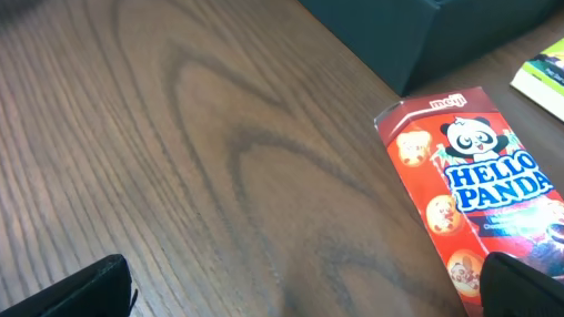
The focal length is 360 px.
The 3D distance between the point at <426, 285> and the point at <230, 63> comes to 0.210 m.
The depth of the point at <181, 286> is 0.194 m.
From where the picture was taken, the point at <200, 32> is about 0.305 m away.
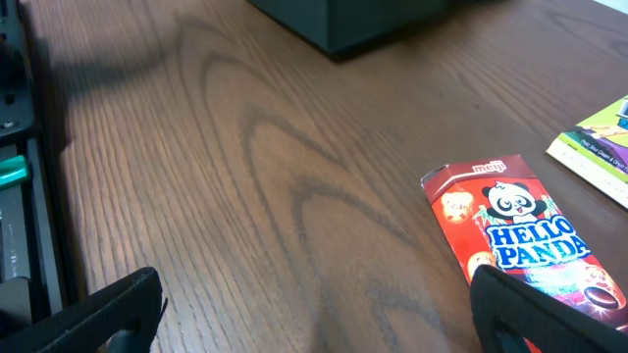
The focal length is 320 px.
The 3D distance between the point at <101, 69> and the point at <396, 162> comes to 0.323 m.
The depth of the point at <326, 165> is 0.270 m.
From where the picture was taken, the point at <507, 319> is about 0.076 m away.
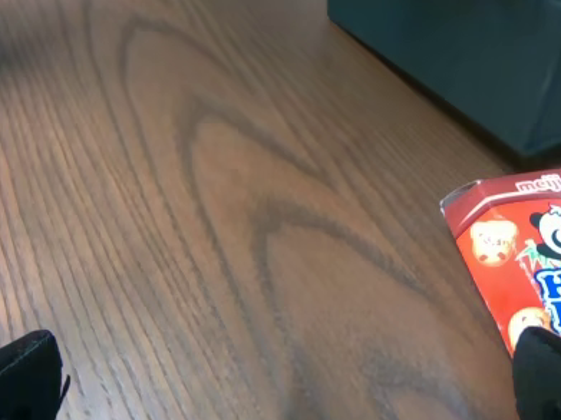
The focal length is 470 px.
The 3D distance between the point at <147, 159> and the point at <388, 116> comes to 0.156 m.
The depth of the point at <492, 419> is 0.198 m.
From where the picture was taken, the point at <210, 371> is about 0.206 m away.
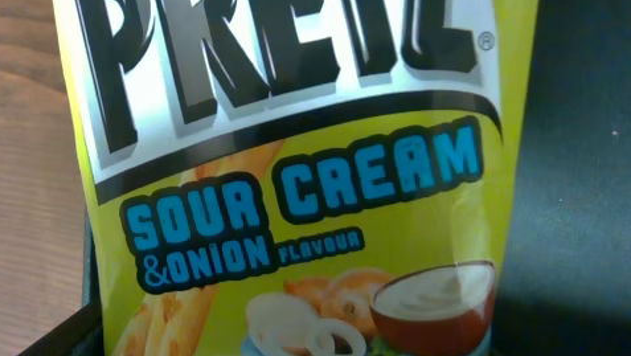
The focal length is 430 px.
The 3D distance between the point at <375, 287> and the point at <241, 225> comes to 0.025 m.
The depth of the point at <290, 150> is 0.072 m.
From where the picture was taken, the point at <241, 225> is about 0.073 m away.
